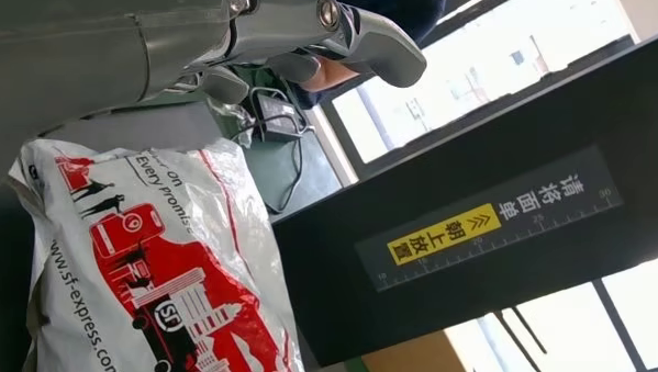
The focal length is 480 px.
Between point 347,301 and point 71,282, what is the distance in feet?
0.919

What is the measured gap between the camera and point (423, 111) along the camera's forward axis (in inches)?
124.51

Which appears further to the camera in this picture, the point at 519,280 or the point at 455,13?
the point at 455,13

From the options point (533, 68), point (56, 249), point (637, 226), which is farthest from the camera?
point (533, 68)

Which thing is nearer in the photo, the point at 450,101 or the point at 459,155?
the point at 459,155

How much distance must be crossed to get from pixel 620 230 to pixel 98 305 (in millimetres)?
372

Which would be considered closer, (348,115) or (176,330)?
(176,330)

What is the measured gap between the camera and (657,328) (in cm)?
274.6

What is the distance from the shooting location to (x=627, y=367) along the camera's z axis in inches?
112.10

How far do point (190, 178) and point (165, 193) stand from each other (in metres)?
0.025

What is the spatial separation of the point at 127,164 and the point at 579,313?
311.5 cm

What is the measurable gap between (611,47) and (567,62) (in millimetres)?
231

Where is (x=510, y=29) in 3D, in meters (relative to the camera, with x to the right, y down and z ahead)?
(1.080, -0.941, 2.895)

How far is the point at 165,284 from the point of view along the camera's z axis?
246 millimetres

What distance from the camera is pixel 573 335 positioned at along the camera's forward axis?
2887mm

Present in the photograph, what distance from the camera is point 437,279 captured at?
1.402 feet

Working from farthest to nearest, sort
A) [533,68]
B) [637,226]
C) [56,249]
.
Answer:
[533,68] → [637,226] → [56,249]

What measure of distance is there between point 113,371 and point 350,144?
3.039m

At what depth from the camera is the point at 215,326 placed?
249 mm

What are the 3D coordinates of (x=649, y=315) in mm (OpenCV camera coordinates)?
(1799, 730, 2738)

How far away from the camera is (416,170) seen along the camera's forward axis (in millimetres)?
418

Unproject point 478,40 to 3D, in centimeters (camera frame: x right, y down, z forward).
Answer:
(91.3, -89.9, 296.5)

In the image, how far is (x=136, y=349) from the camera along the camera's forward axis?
22.6 cm
